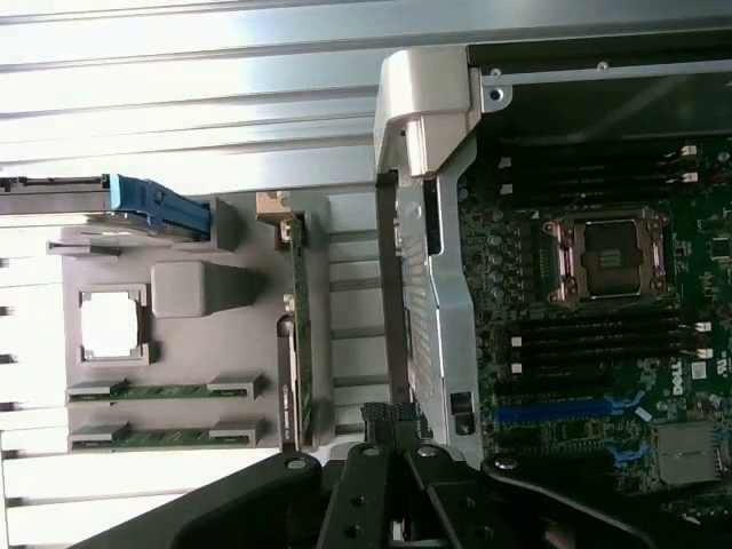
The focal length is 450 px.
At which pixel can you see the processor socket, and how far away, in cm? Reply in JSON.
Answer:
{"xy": [606, 257], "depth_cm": 35.3}

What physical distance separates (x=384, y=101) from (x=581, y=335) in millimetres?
249

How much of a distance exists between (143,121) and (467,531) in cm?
39.8

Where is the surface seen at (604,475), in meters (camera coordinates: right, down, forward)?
(0.191, 0.155, 0.355)

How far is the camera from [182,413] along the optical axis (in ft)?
1.19

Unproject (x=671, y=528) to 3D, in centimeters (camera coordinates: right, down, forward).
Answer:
(5.2, 4.2, 7.6)

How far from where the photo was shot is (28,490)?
1.219ft

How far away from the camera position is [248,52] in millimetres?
371

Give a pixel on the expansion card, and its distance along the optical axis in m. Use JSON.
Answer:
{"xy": [300, 332], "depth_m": 0.298}

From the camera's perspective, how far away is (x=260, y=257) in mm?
363

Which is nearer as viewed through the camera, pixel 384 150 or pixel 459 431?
pixel 459 431

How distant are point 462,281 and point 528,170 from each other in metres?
0.18

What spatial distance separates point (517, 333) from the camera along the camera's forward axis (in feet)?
1.13

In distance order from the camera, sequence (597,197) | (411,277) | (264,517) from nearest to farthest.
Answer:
(264,517)
(411,277)
(597,197)

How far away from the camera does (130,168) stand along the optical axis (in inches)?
14.63

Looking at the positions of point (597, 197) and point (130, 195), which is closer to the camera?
point (130, 195)

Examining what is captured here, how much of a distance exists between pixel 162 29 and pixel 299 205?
0.19 m

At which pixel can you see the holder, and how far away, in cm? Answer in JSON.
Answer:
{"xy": [189, 287], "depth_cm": 22.7}

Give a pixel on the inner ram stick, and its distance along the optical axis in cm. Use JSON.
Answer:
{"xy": [161, 392], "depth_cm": 35.2}

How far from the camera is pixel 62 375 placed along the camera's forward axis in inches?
14.60

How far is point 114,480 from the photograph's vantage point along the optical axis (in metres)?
0.37
